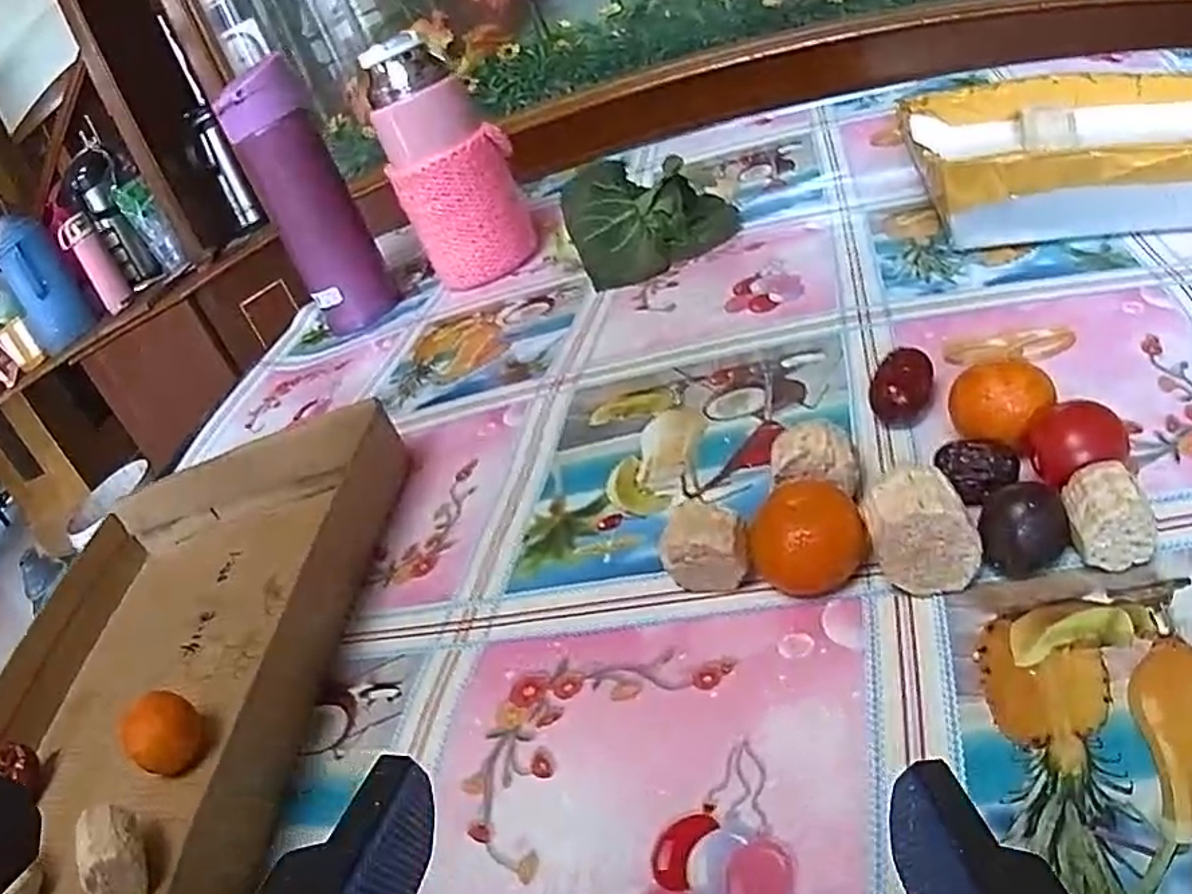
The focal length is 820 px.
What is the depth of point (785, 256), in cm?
41.5
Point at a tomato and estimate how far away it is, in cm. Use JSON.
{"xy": [1076, 434], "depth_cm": 21.4}
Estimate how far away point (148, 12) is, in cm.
121.7
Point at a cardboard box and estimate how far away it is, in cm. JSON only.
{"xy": [219, 586], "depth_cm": 35.3}
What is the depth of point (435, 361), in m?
0.470
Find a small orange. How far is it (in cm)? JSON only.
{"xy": [801, 538], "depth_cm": 22.3}
